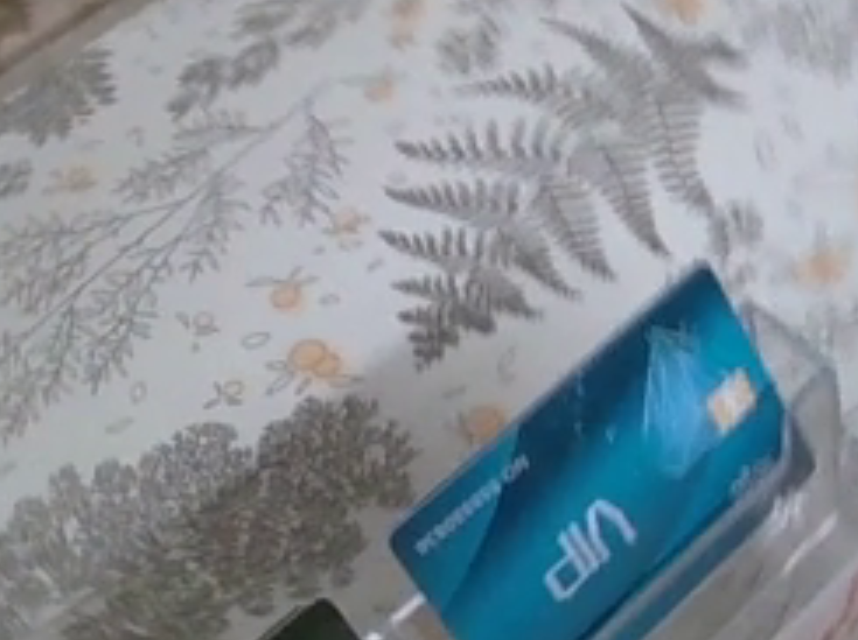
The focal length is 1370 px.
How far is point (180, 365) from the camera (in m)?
0.418
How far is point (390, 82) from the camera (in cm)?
47.2
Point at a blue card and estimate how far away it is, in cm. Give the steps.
Position in the image: (562, 522)
Edge pixels: (456, 639), (764, 370)
Size in pixels = √((764 - 456)² + (639 - 370)²) = 409 px
Real size ≈ 8.5 cm
Depth = focal length × real size / size in pixels = 1370 × 8.5 / 409 = 28.5 cm
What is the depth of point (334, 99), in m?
0.472
